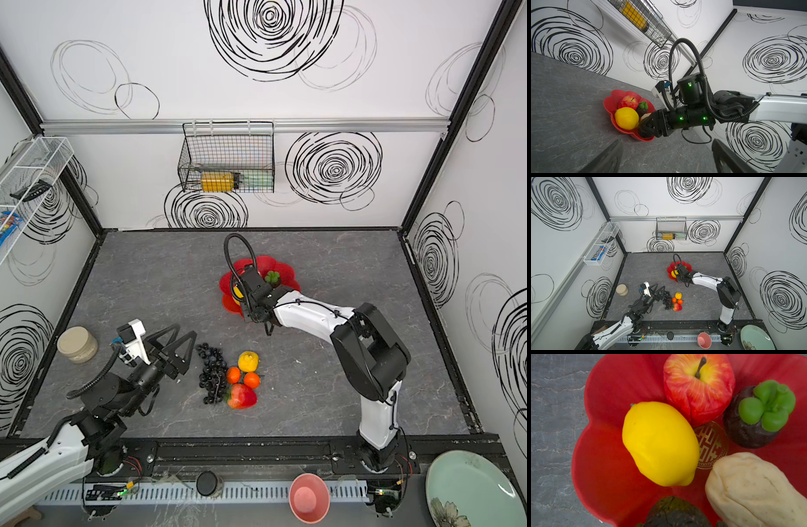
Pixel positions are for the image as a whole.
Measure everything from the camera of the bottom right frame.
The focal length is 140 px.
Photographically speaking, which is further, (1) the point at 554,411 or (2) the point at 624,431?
(1) the point at 554,411

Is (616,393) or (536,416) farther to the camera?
(536,416)

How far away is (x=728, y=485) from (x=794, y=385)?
131mm

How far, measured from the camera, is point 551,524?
16.3cm

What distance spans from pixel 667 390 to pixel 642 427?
41 mm

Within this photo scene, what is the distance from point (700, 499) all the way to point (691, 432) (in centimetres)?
7.9

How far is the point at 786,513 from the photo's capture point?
0.283 ft

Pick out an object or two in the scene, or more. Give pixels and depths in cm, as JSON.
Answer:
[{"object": "avocado", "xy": [674, 513], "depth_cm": 7.8}, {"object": "fruit bowl", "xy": [606, 392], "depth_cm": 14.6}]

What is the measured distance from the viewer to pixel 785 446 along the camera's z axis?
14.6 centimetres

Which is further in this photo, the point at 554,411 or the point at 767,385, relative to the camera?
the point at 554,411

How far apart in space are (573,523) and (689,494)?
13.9 centimetres

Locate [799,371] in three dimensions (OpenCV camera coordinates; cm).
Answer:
(13.5, -6.6, 13.6)

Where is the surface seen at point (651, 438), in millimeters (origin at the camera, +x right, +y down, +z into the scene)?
(-14, -1, 115)

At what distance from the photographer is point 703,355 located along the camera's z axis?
11.7 cm

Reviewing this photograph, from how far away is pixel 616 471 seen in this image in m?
0.14

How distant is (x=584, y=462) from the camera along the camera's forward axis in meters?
0.13

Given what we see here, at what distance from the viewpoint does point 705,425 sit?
174mm

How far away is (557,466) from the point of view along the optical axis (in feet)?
0.59
